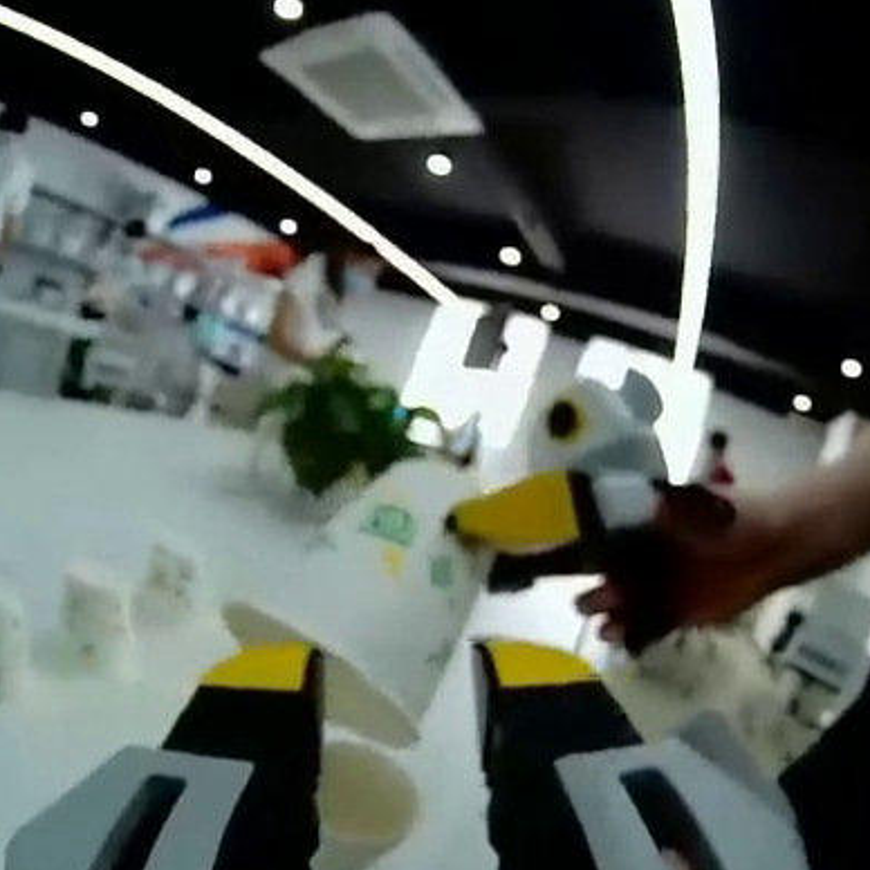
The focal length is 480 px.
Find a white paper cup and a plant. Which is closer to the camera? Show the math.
White paper cup: at (97, 593), depth ≈ 28.7 cm
Plant: at (346, 424), depth ≈ 79.4 cm
Compare the depths: 28.7 < 79.4
Closer: white paper cup
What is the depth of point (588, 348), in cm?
513.9
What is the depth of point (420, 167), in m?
3.447
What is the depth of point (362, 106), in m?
2.184
